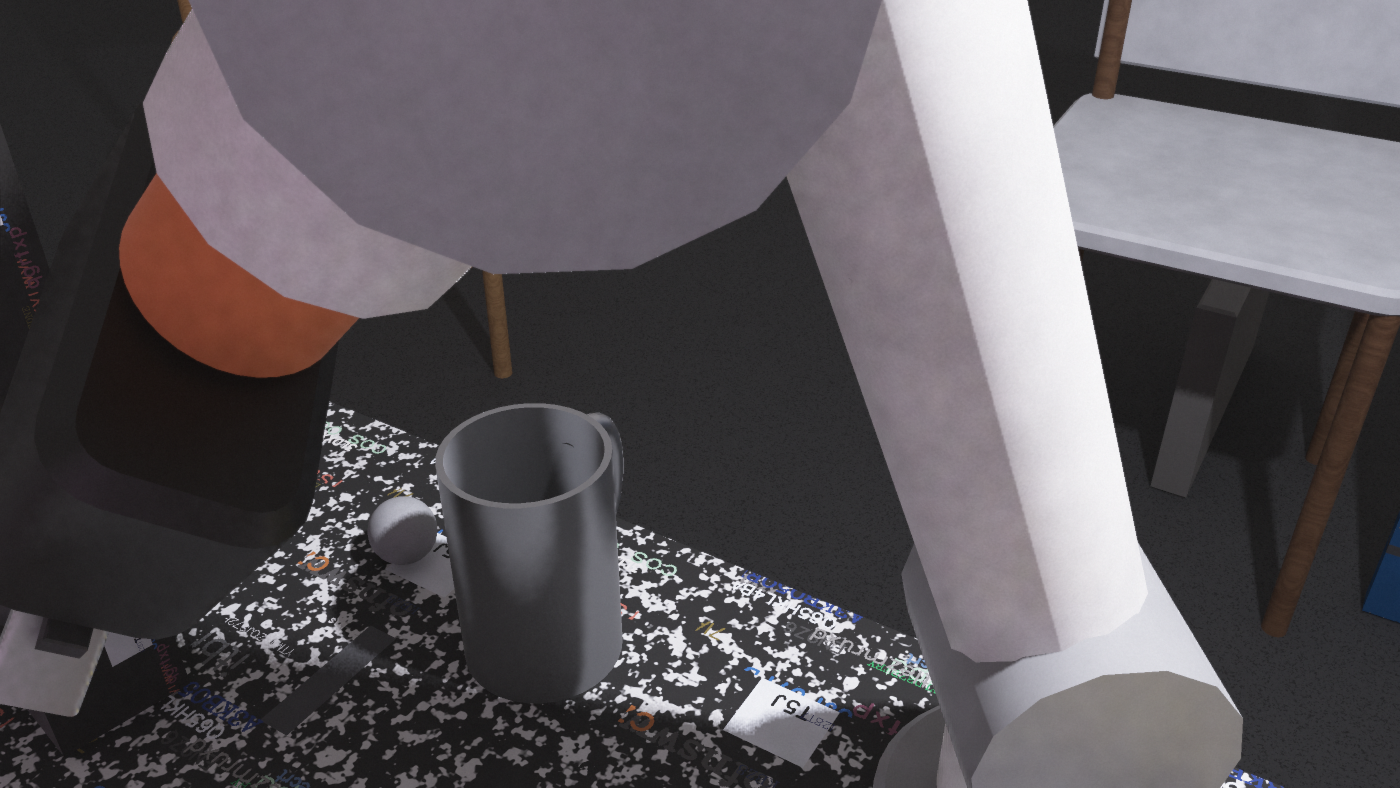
Of the mug located at (x=534, y=552) and the spot at (x=945, y=116), the shallower in depth is the spot at (x=945, y=116).
Of the ball located at (x=402, y=530) and the spot at (x=456, y=135), the shallower in depth is the spot at (x=456, y=135).
Of the spot at (x=1197, y=380) and the spot at (x=125, y=655), the shallower in depth is the spot at (x=125, y=655).
Of the spot at (x=380, y=222) and the spot at (x=498, y=641), the shallower in depth is the spot at (x=380, y=222).
The z-distance from the camera to the spot at (x=332, y=638) is 54.2 centimeters.
